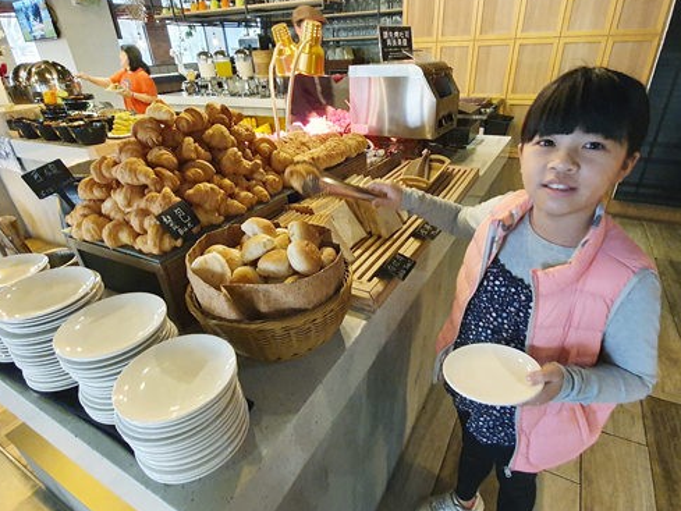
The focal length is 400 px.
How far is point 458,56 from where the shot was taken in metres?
5.20

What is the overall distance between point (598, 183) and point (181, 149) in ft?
3.97

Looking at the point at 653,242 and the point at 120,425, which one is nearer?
the point at 120,425

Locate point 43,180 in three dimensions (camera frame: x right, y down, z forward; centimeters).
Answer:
(-100, -25, 140)

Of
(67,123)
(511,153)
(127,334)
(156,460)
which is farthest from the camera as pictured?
(511,153)

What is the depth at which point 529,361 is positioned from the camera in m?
0.93

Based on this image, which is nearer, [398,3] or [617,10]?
[617,10]

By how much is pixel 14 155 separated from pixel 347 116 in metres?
3.02

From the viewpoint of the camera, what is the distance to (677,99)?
400 centimetres

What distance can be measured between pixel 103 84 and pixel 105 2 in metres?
5.39

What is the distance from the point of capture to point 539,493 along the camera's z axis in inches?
69.1

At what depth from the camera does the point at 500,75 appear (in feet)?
16.7

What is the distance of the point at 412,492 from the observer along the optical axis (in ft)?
5.88

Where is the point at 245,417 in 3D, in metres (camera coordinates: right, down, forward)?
(-0.19, 0.33, 0.82)

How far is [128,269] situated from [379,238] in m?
0.87

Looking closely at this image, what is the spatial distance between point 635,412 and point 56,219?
4.90m

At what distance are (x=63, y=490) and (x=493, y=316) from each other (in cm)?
191

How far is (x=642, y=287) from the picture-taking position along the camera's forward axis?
0.88 m

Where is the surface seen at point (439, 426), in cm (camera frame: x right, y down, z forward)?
(53, 92, 209)

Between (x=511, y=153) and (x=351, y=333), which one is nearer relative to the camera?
(x=351, y=333)

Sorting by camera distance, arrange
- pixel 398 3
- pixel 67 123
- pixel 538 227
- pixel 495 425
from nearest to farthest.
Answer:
pixel 538 227
pixel 495 425
pixel 67 123
pixel 398 3

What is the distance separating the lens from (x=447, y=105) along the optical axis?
2462 millimetres

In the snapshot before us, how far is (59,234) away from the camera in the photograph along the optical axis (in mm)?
4163
